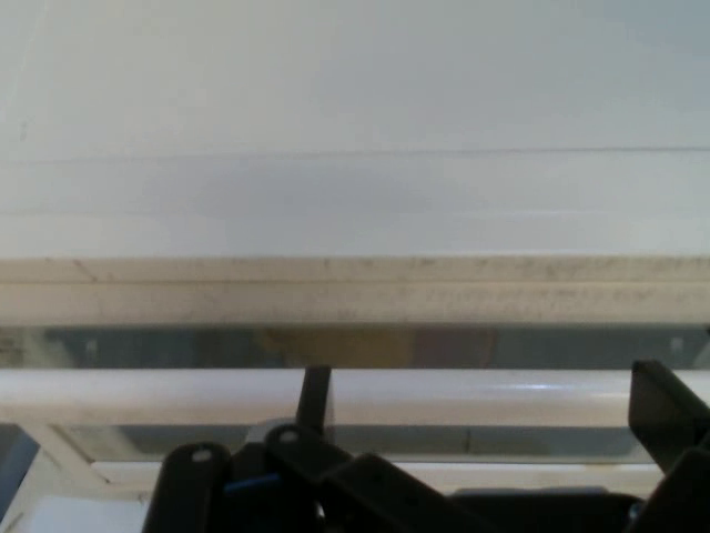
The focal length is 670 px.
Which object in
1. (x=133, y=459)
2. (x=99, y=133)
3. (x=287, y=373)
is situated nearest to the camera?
(x=287, y=373)

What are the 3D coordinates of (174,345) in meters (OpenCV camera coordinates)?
(-0.084, 0.037, 0.314)

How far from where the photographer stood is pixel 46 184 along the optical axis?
296 mm

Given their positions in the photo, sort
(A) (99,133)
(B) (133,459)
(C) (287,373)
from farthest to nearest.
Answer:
(B) (133,459), (A) (99,133), (C) (287,373)

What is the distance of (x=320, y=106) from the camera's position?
327mm

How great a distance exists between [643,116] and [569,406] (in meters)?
0.149

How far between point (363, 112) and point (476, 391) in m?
0.147

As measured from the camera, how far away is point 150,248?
0.887ft

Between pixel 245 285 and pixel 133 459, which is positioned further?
pixel 133 459

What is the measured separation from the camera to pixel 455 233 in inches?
10.67

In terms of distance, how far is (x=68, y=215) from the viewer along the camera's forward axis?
0.282 metres

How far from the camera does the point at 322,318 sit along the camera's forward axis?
29.5cm

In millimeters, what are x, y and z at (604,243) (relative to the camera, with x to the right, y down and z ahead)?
(98, -9, 267)

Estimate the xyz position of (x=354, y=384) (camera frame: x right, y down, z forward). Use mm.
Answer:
(0, 45, 252)

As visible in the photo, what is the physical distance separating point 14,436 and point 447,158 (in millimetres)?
450

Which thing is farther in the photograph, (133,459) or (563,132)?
(133,459)

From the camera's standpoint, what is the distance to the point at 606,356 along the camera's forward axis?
1.035ft

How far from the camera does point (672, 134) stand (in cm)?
30.4

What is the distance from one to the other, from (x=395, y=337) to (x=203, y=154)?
0.121 metres

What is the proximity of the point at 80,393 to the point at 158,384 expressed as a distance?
0.029m

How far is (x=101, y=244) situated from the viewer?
272 mm

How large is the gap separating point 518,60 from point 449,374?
17.4cm
